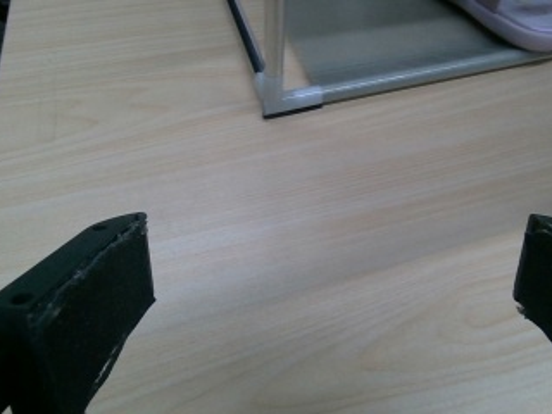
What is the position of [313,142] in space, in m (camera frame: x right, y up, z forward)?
(0.022, 0.037, 0.214)

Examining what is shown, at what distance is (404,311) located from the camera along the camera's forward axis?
0.527ft

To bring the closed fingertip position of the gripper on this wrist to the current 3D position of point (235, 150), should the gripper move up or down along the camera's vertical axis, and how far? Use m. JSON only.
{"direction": "up", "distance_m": 0.039}

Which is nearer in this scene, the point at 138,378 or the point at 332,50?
the point at 138,378

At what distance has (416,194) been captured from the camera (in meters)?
0.194

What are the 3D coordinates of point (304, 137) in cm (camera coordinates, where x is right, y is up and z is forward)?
(1.7, 4.0, 21.6)

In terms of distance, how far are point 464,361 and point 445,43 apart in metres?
0.213

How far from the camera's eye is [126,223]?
8.6cm

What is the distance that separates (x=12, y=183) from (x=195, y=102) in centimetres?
10.7

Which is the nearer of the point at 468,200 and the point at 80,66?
the point at 468,200

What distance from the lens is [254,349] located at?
15.4 cm

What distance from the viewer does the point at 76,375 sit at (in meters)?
0.067

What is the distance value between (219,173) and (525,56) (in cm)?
21.9

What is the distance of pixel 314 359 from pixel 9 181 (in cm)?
18.0

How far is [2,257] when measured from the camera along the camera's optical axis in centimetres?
18.0

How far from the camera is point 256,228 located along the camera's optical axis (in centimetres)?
18.4

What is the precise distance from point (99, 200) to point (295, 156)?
105mm

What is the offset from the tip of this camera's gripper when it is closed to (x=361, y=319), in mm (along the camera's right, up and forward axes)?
(20, -41, 47)

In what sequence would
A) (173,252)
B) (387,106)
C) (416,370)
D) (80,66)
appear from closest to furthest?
1. (416,370)
2. (173,252)
3. (387,106)
4. (80,66)

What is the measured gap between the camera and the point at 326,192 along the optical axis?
19.5 centimetres

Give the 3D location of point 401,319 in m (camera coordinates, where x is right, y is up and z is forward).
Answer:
(0.054, -0.049, 0.159)

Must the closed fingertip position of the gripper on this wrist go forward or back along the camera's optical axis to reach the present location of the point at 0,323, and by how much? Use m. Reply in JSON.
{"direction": "back", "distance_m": 0.053}

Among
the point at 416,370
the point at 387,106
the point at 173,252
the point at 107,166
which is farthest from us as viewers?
the point at 387,106

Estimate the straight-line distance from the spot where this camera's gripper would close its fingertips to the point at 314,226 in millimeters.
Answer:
72

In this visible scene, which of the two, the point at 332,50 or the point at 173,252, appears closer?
the point at 173,252

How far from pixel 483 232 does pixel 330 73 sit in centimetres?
13.5

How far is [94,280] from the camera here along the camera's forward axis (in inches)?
2.82
